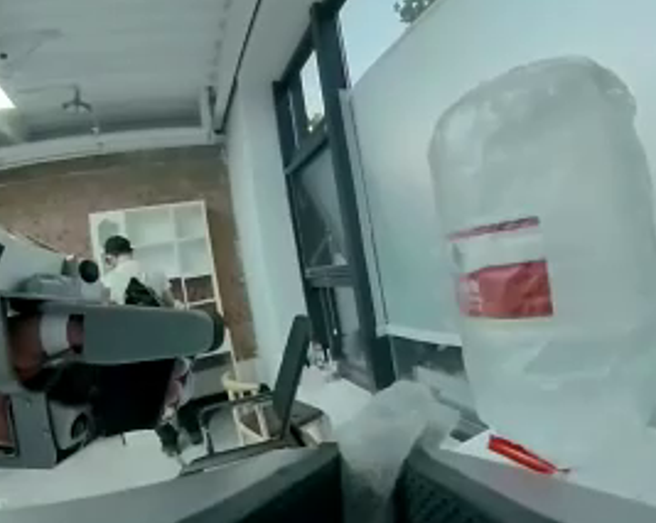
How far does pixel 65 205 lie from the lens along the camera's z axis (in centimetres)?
316.5

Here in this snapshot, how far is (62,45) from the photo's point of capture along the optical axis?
2089mm

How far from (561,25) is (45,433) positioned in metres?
1.168

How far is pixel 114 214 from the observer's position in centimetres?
315.2

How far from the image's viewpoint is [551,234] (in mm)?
309

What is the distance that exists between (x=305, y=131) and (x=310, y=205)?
0.569m

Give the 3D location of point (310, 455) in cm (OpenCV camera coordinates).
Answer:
(-0.6, 5.7, 10.1)

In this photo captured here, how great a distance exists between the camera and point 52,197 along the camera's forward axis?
3133 mm

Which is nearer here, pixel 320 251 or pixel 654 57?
pixel 654 57

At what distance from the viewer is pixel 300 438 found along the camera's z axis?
1427 mm

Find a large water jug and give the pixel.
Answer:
(551, 273)

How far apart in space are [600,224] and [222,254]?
350.5cm

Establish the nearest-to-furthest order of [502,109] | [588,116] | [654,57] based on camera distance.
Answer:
[588,116] → [502,109] → [654,57]

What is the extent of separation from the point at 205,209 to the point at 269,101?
121.7 centimetres

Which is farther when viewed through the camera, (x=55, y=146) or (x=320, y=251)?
(x=55, y=146)

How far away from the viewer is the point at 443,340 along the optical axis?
4.859 feet

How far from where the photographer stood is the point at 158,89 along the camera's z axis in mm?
3029

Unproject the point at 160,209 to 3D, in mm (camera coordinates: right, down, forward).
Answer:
(-1555, -476, 3316)
